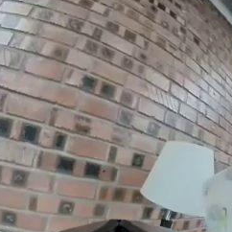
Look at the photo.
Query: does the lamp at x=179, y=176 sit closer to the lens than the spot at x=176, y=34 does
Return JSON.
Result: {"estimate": true}
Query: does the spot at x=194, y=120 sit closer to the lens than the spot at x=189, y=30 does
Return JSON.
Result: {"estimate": true}
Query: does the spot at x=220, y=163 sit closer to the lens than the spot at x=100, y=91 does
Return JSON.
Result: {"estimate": false}
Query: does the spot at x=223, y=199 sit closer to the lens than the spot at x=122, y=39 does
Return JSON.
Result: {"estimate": true}
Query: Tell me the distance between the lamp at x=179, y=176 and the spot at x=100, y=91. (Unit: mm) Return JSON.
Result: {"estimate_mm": 317}
